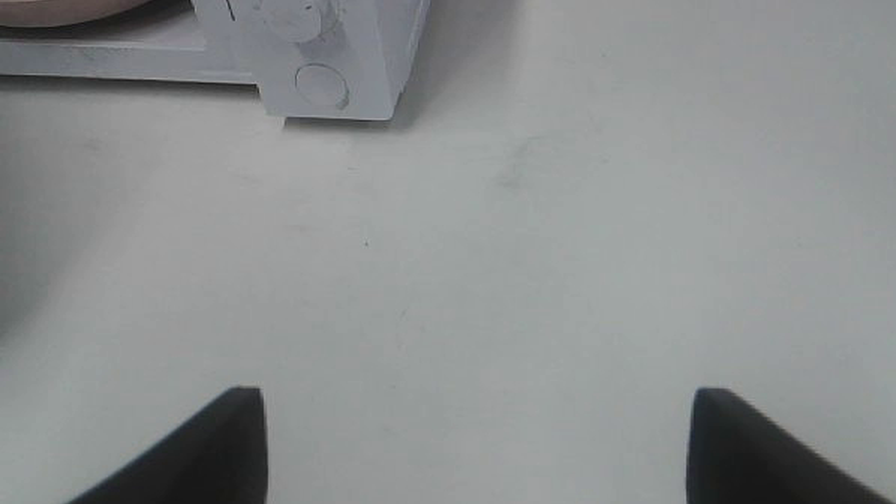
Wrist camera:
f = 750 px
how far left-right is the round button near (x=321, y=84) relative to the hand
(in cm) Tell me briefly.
Something like 9.8 cm to the left.
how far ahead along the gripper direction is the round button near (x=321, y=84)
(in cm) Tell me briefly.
Roughly 41.3 cm ahead of the tips.
